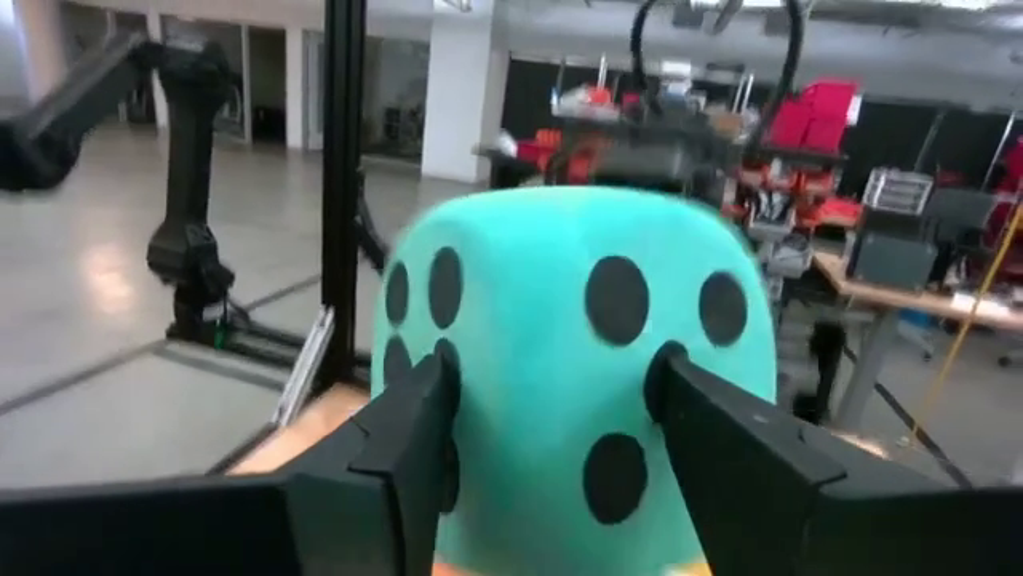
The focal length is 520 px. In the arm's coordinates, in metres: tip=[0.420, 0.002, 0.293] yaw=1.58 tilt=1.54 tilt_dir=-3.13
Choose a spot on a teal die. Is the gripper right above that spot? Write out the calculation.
Teal die: pixel (549, 279)
Spot straight below the gripper: (564, 381)
Offset right in the picture ~ -0.007 m
Offset up in the picture ~ -0.005 m (as if seen from straight overhead; perspective puts the point's pixel above the landing spot)
Picture right, in the arm's axes = (cos(yaw), sin(yaw)) = (cos(1.58), sin(1.58)) = (-0.009, 1.000)
Picture up, in the arm's axes = (-sin(yaw), cos(yaw)) = (-1.000, -0.009)
Move = offset right * picture right + offset up * picture up = -0.007 * (-0.009, 1.000) + (-0.005) * (-1.000, -0.009) = (0.005, -0.007) m
Target = tip + move = (0.420, 0.002) + (0.005, -0.007) = (0.425, -0.005) m
Distance to move = sqrt(0.005**2 + (-0.007)**2) = 0.009 m
Lined up (within 0.02 m)? 0.009 < 0.02, so yes
